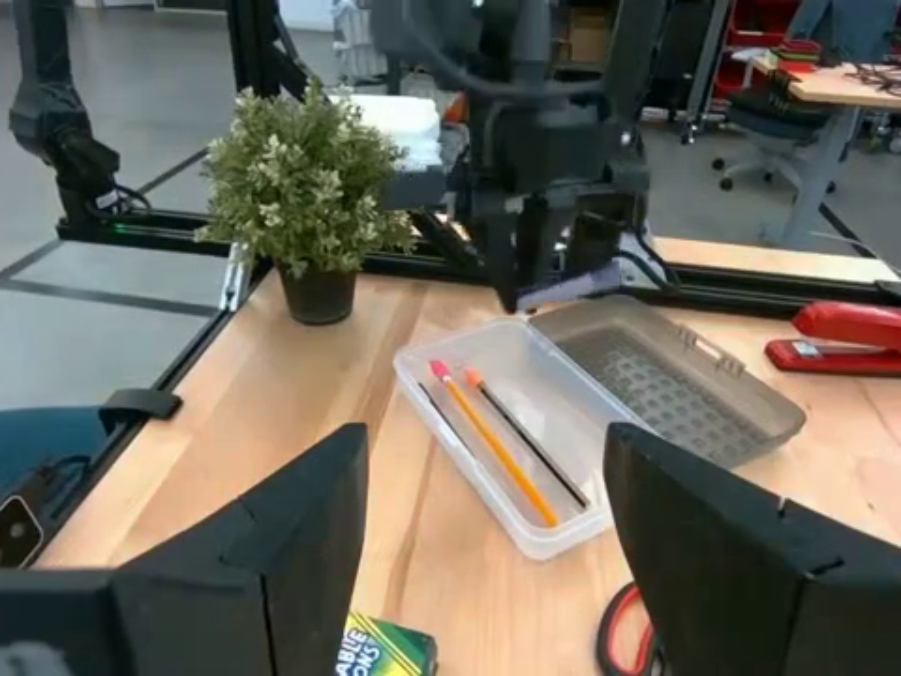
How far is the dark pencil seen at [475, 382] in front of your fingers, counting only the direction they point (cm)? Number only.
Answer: 38.8
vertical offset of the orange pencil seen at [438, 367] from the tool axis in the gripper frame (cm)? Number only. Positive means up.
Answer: -15.4
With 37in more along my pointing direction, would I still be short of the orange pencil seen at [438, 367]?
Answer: no
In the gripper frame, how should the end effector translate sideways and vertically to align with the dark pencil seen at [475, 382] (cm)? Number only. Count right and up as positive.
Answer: (3.1, -16.4)
